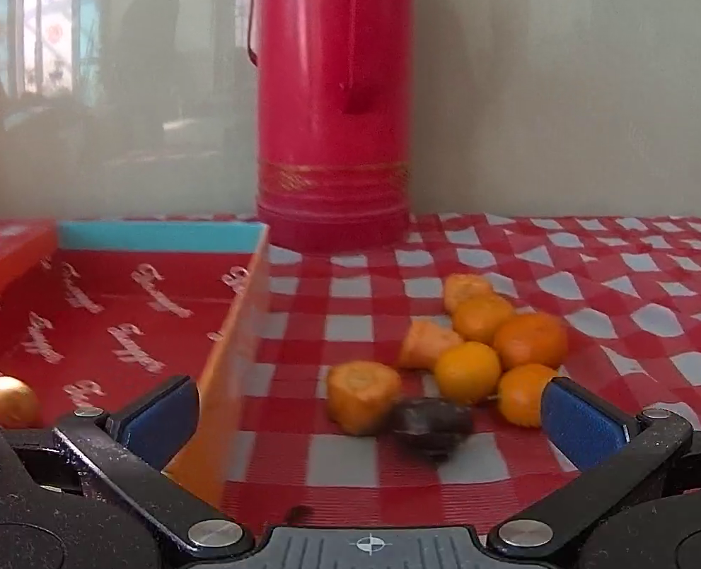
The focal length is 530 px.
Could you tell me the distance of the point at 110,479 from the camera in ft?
0.24

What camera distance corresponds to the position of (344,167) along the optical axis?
43.6 cm

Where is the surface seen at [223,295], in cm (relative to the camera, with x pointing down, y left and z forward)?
(0.8, 8.9, 36.4)

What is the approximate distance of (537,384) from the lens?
231 millimetres

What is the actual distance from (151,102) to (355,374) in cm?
46.1

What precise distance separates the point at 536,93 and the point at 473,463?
47.4 centimetres

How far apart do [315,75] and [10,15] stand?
454 millimetres

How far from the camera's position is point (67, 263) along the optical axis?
35.1 centimetres

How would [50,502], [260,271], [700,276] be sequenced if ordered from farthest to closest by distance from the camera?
[700,276] > [260,271] > [50,502]

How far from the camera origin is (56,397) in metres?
0.24

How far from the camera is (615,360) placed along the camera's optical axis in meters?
0.27

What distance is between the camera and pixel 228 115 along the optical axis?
0.56m

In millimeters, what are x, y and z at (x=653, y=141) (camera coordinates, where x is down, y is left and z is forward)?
(-176, -379, 566)

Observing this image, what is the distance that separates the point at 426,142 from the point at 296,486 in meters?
0.45

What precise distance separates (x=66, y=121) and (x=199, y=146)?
181mm

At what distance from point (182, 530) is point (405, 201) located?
443mm

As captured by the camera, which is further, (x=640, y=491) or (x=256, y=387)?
(x=256, y=387)

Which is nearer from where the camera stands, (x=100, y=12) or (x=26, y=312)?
(x=26, y=312)

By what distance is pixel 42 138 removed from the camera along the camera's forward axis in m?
0.57

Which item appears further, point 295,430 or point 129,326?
point 129,326

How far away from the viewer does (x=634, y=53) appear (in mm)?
527

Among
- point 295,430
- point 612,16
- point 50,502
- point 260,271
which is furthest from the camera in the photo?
point 612,16

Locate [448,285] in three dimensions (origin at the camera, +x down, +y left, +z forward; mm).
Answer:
(1, -64, 346)
